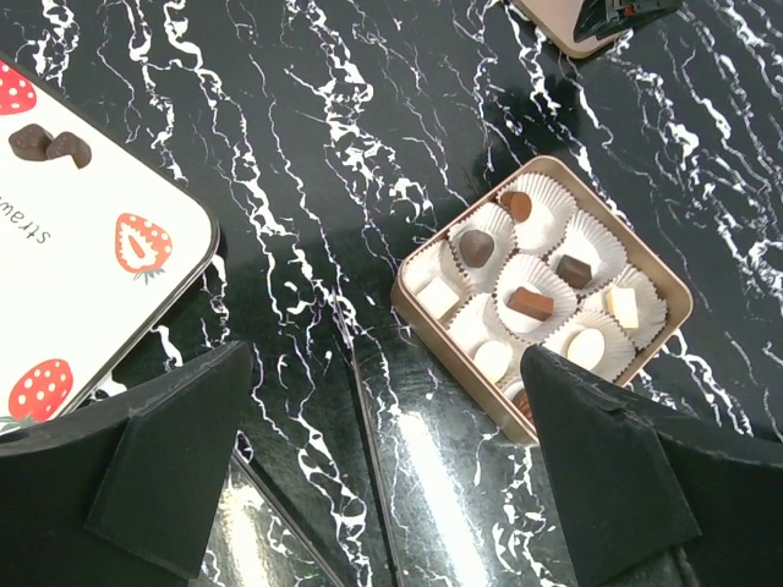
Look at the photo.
sideways alignment to the brown box seen at (673,290)	right: 9.3 inches
sideways offset of the white paper cup seen at (526,269) from fingertips	right: 4.6 inches
TCP to the chocolate seen at (477,245) along tool axis	8.8 inches
the chocolate seen at (477,245) left-right relation to gripper	right
